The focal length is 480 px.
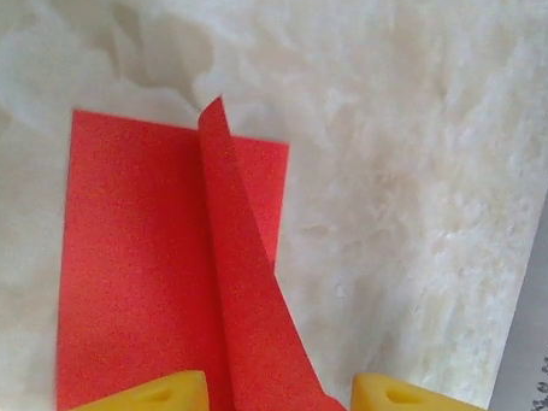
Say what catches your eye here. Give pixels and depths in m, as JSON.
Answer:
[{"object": "paper", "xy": [248, 315], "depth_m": 0.155}]

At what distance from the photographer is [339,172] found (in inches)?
9.37

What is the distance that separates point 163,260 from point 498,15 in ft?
1.09

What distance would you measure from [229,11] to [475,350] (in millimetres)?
448

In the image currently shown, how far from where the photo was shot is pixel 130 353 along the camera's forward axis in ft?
0.52

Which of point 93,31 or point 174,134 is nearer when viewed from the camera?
point 93,31

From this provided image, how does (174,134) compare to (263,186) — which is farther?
(263,186)

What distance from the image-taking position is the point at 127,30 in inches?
5.56

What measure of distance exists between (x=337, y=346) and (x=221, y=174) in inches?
6.12

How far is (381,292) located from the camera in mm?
298

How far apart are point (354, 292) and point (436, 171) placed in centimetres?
11.4

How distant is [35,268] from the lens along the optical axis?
0.13 m

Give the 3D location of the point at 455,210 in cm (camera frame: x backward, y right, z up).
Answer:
(-37.1, 14.3, -0.4)

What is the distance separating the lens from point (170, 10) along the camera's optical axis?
0.495ft

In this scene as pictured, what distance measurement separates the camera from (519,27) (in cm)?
41.0

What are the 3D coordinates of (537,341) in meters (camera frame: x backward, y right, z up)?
(-0.628, 0.356, -0.184)

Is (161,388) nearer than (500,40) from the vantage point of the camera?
Yes

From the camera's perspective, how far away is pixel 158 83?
15.2 cm
